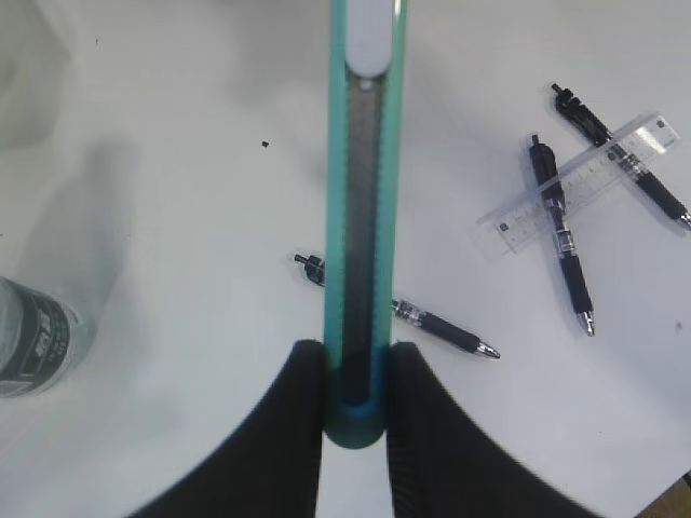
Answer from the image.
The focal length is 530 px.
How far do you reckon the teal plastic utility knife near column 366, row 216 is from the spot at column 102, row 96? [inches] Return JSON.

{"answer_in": 13.2}

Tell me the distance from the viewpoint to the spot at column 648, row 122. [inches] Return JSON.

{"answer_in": 15.8}

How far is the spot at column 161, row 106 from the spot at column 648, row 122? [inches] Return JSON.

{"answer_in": 14.1}

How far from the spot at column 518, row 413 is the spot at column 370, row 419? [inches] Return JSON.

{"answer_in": 10.2}

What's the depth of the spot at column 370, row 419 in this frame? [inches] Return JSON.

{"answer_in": 4.4}

